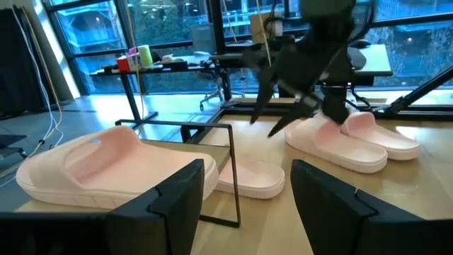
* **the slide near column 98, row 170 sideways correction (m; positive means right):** -0.16
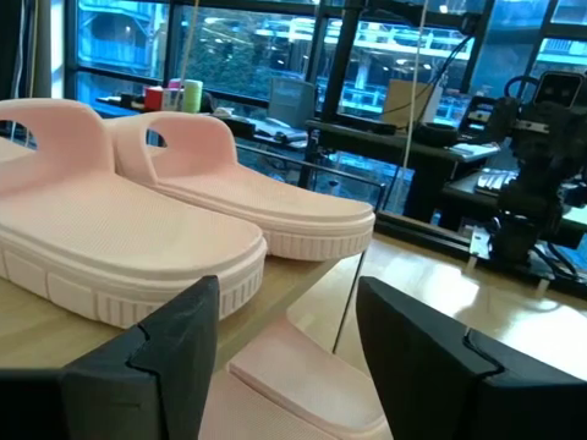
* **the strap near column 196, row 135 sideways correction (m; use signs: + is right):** -0.05
